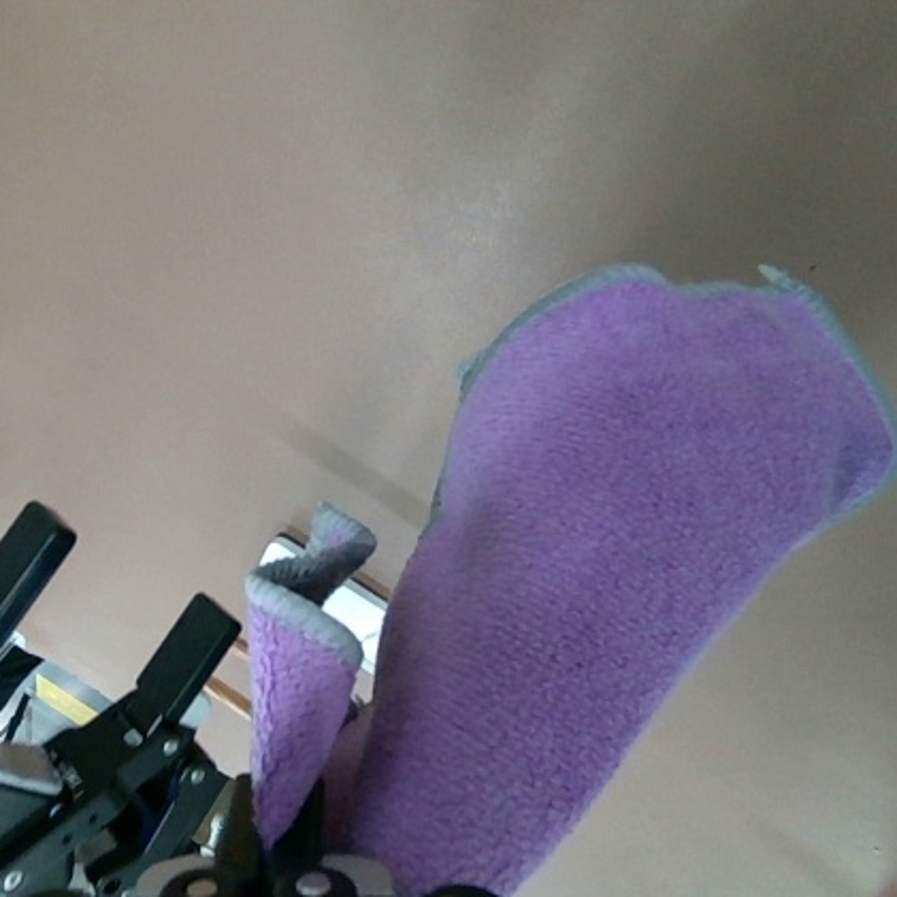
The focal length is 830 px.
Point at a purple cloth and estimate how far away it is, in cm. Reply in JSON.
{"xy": [655, 437], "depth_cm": 17.2}
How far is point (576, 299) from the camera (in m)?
0.190
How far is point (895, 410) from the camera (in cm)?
40.7
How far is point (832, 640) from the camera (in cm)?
52.5
